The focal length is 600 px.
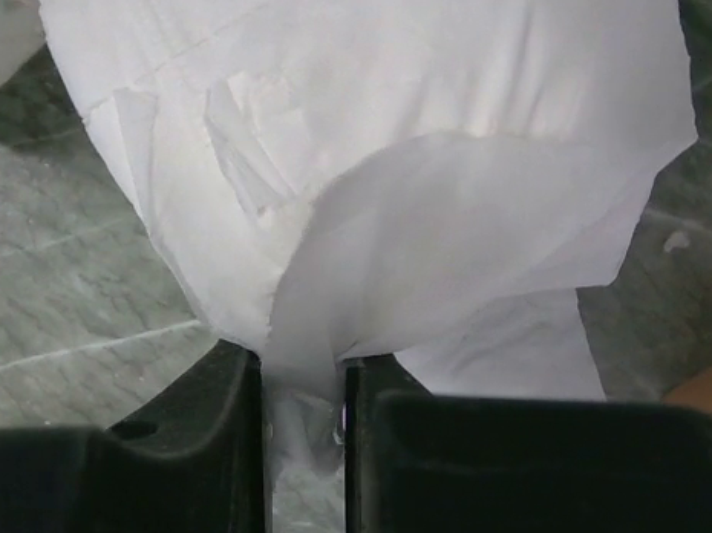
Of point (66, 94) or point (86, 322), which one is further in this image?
point (86, 322)

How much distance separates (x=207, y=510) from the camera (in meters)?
0.075

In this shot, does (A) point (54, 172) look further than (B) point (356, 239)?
Yes

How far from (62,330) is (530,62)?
180 millimetres

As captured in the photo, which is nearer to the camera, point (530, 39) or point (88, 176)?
point (530, 39)

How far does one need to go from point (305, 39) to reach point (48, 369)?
0.165 meters

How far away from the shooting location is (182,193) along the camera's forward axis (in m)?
0.111

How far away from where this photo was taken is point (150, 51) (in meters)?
0.117

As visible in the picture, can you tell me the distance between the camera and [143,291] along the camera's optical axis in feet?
0.695

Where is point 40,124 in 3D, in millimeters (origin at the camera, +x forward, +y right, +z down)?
(194, -104, -47)

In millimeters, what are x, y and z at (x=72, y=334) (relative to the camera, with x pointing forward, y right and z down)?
(214, -102, 24)

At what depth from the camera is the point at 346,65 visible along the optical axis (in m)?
0.112

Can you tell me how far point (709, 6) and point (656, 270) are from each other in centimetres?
9.4

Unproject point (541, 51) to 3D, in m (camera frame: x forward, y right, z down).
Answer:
(0.118, 0.037, -0.043)

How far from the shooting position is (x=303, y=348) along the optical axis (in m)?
0.108

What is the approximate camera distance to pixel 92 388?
0.220 metres

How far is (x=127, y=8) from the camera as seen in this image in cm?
11.9

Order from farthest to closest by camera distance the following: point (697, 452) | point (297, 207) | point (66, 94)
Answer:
point (66, 94)
point (297, 207)
point (697, 452)

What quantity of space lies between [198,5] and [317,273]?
0.197ft

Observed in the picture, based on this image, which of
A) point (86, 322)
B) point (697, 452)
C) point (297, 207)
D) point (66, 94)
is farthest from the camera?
point (86, 322)

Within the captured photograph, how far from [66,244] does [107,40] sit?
0.106 metres

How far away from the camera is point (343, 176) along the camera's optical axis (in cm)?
10.5
